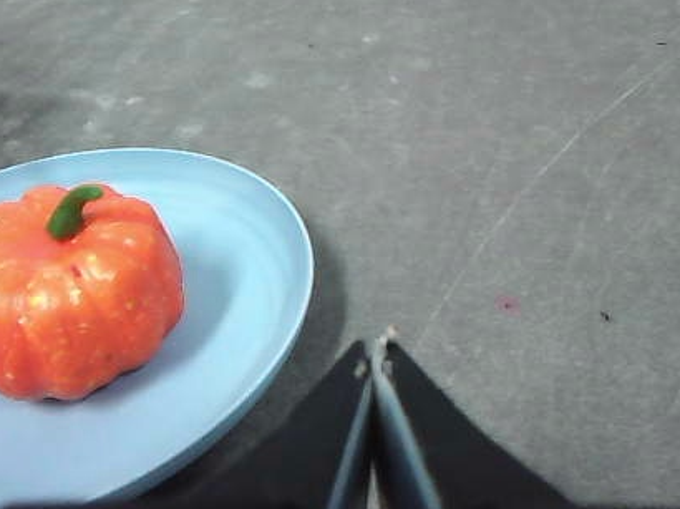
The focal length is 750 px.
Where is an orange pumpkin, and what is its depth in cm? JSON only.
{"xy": [60, 282], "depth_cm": 23.9}
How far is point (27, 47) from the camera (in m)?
0.53
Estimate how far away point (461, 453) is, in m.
0.09
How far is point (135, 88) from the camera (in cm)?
46.8
